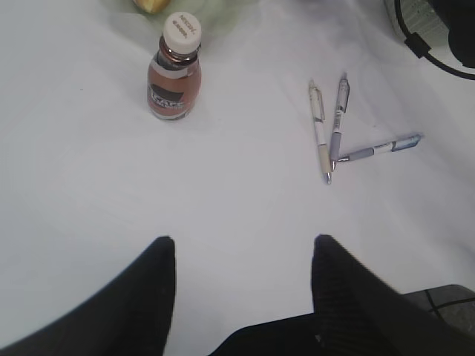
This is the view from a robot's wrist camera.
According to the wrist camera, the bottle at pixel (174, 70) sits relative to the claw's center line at 3.4 centimetres up.
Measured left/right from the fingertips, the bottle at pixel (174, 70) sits 6.4 centimetres left.
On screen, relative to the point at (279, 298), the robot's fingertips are higher.
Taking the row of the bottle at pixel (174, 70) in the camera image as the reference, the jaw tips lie below it.
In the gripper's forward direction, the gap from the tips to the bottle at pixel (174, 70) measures 25.5 centimetres.
